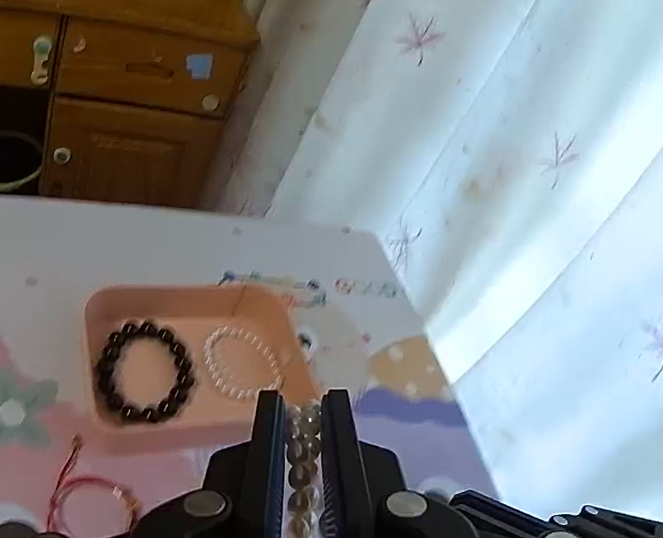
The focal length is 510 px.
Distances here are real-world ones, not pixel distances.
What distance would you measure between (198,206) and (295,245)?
0.55 metres

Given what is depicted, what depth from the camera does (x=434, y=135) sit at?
589 mm

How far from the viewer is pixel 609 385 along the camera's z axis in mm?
366

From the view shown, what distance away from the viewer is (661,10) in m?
0.33

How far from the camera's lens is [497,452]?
0.47m

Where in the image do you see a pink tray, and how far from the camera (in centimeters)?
(147, 305), 40.8 centimeters

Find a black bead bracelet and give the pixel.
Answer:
(142,370)

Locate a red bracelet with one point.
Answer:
(93, 503)

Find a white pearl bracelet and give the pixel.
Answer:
(242,362)

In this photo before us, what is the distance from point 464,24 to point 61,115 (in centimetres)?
70.0

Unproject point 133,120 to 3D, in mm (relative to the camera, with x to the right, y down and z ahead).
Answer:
(-364, -280, 867)

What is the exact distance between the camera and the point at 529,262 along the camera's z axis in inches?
19.00

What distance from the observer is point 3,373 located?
32.8 cm

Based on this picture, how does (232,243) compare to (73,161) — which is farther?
(73,161)

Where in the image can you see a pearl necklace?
(301,478)

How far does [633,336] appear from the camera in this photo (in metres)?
0.35

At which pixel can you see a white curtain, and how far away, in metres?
[626,92], 0.392 metres

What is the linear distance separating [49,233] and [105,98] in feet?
1.57

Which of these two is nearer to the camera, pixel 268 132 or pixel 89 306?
pixel 89 306

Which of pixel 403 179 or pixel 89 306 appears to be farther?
pixel 403 179

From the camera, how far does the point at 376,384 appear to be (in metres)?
0.50

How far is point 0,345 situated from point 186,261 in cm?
20.7

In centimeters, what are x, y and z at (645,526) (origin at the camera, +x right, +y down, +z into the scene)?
(15.3, 12.1, 18.6)
